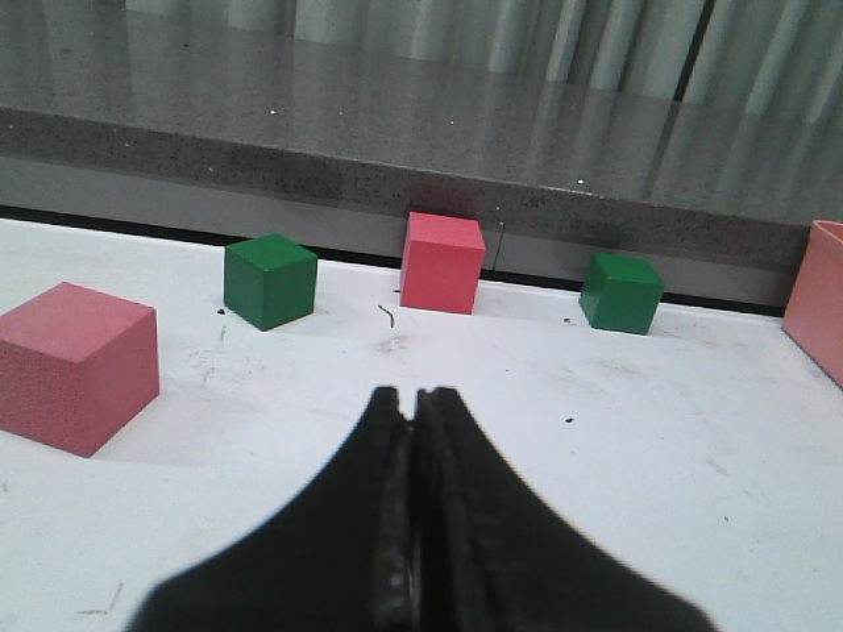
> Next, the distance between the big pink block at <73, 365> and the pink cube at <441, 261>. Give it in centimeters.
Roughly 27.3 centimeters.
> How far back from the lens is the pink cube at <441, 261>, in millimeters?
503 millimeters from the camera.
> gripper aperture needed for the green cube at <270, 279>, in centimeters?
roughly 6.4 centimeters
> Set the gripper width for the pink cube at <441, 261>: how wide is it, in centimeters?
Just about 6.3 centimeters.
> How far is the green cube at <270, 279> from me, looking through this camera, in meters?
The depth is 0.443 meters.
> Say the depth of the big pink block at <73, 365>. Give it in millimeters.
It's 305 millimeters away.
